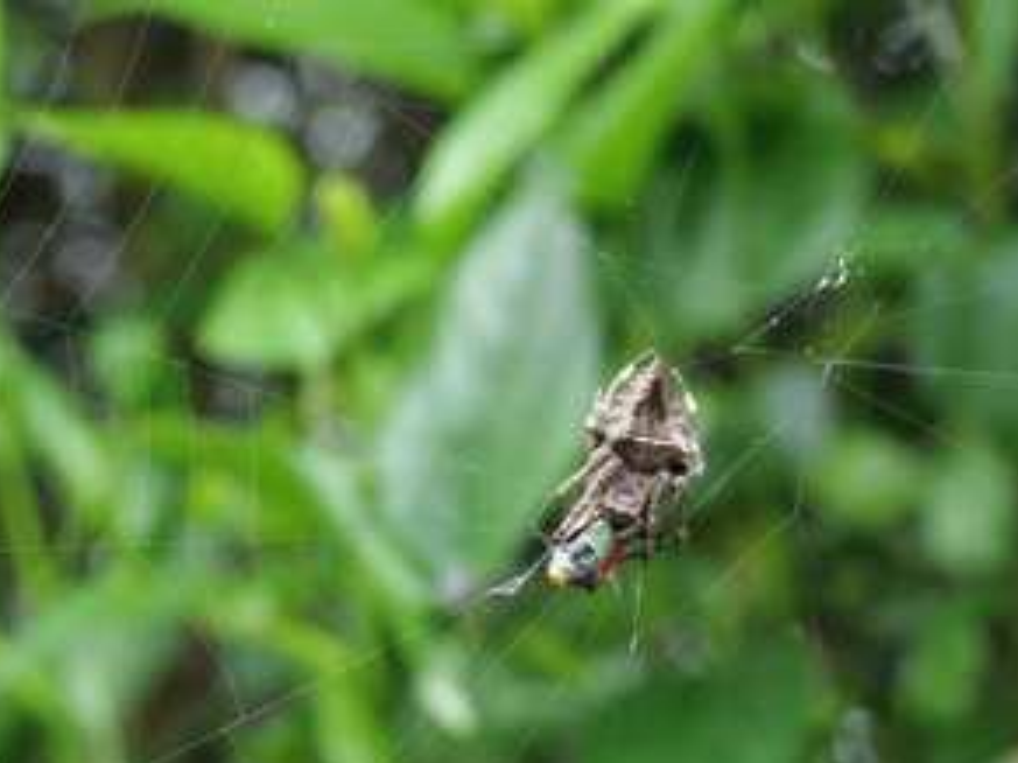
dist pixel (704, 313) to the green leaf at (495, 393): 68 millimetres
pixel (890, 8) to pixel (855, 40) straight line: 10 millimetres
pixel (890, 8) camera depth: 644 millimetres
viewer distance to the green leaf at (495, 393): 516 millimetres
